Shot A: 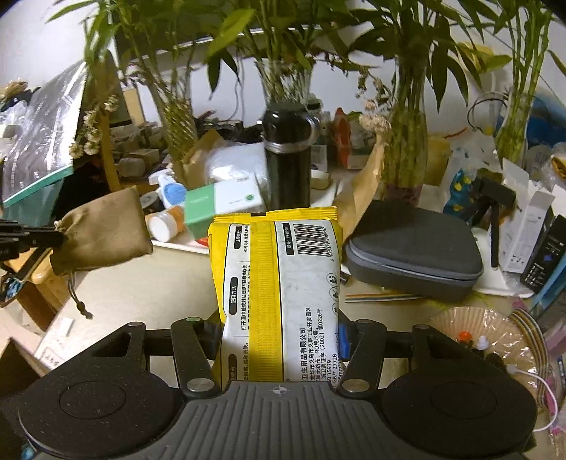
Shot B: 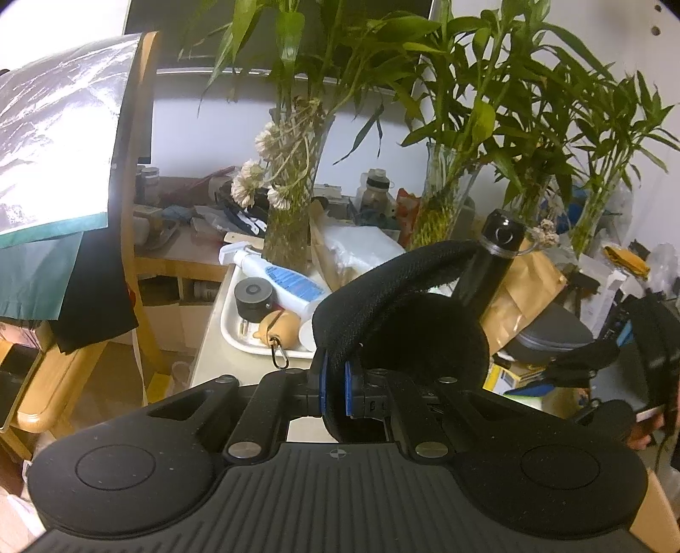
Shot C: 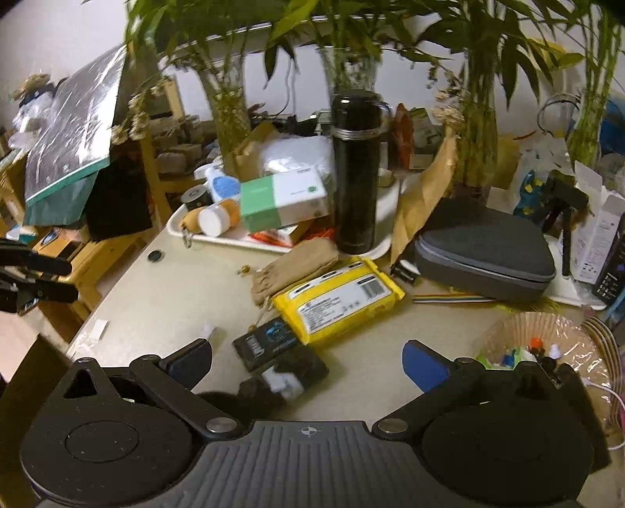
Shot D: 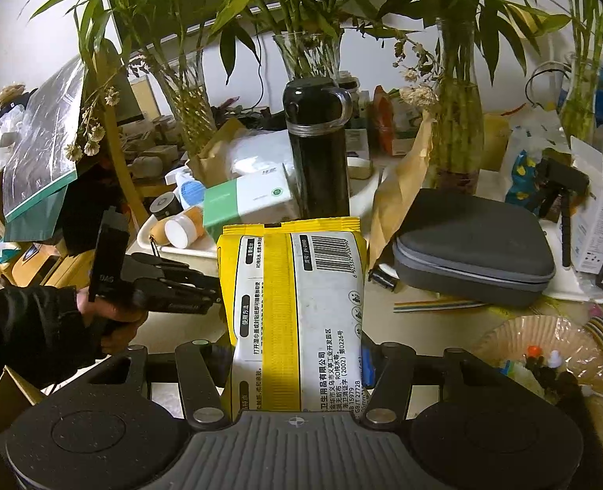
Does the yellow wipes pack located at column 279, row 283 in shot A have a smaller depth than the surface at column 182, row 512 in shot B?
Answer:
No
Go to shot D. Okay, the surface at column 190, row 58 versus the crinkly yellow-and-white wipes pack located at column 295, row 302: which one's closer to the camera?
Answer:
The crinkly yellow-and-white wipes pack located at column 295, row 302
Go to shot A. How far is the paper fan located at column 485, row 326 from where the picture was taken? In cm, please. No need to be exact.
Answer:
28 centimetres
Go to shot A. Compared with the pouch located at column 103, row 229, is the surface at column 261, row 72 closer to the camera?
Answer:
No
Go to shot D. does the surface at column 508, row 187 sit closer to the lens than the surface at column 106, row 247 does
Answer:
No
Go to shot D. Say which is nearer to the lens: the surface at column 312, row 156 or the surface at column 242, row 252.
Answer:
The surface at column 242, row 252
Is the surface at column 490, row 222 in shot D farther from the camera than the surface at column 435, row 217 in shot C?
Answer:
No
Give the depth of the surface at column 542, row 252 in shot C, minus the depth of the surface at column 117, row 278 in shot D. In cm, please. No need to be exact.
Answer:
5 centimetres
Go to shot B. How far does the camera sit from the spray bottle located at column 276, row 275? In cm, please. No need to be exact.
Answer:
50 centimetres
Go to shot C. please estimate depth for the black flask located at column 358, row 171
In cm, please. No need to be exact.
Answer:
35 centimetres
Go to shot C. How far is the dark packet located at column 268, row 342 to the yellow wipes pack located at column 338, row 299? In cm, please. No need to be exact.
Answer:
10 centimetres
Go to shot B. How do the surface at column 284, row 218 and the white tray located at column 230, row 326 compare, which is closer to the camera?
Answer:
The white tray located at column 230, row 326
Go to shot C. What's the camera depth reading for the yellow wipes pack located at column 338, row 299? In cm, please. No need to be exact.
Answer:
35 centimetres
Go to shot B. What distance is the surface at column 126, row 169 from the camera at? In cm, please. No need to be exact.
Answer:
45 centimetres
